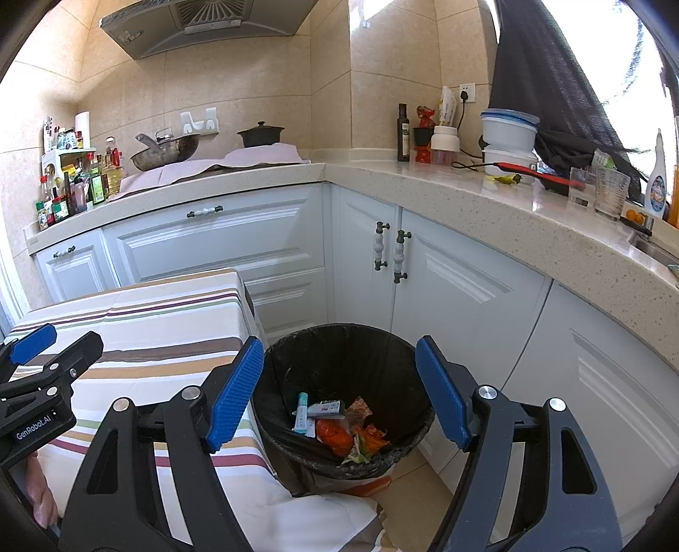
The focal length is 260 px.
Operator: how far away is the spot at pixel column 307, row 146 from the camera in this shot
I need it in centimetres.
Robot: Somewhere near 126.8 cm.
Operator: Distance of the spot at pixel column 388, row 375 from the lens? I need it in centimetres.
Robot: Depth: 43.6 cm.
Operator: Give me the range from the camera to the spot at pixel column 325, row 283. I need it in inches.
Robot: Roughly 39.9 in.
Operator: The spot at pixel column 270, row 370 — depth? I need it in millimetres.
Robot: Somewhere near 398 mm.
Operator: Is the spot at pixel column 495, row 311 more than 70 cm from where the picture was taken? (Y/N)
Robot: N
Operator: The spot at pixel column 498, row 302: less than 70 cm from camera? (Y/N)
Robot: Y
